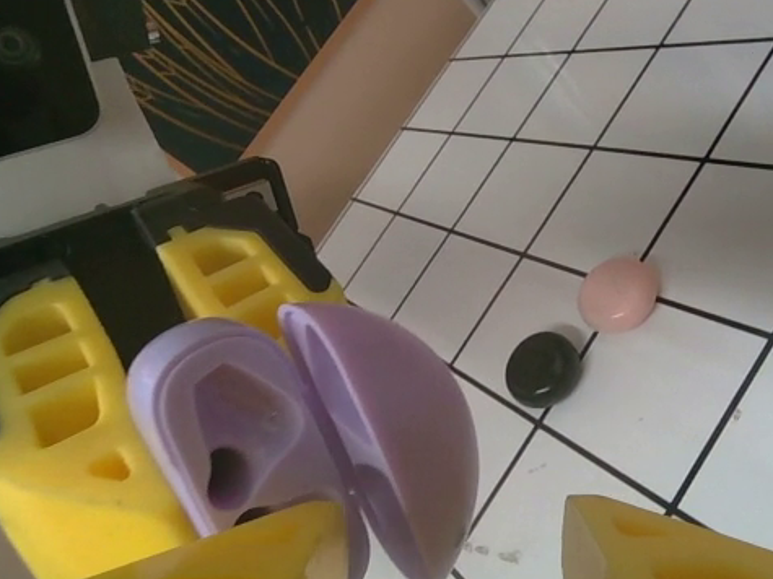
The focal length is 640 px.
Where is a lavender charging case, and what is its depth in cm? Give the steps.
Position in the image: (355, 418)
Endpoints: (135, 361), (473, 501)
Apparent span = √((473 - 135)² + (501 - 361)²) = 366 px
Physical span ≈ 5.1 cm
Distance = focal length · physical span / apparent span = 640 · 5.1 / 366 = 8.9 cm
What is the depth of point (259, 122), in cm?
72.1
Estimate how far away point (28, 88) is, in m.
0.12
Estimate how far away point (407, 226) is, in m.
0.62
